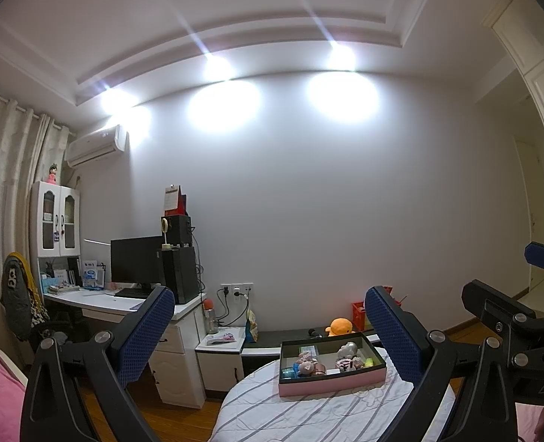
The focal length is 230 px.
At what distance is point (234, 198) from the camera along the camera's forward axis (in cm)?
168.9

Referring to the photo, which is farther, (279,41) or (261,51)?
(261,51)

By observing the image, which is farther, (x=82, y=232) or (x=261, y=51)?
(x=82, y=232)

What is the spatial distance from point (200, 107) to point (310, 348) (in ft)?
6.388

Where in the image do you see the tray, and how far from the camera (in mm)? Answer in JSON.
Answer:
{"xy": [330, 380], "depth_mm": 450}

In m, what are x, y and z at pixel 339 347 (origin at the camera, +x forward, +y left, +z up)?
(0.659, -0.224, -0.416)

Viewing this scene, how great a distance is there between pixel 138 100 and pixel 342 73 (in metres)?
1.983

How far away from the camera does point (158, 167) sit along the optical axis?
175.4cm

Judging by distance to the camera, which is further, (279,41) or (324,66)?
(324,66)

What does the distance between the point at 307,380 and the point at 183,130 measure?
1.947m

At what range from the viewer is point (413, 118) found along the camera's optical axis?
167.0 centimetres

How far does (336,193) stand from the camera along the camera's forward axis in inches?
65.20

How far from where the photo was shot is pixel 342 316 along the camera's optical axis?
1577mm

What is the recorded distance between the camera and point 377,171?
1.655 metres

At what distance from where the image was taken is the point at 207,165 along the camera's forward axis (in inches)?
67.85

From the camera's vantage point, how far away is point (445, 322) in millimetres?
1508

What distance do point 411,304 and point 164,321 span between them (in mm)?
1991

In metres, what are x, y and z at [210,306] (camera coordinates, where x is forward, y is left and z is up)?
(1.507, 0.430, -0.603)
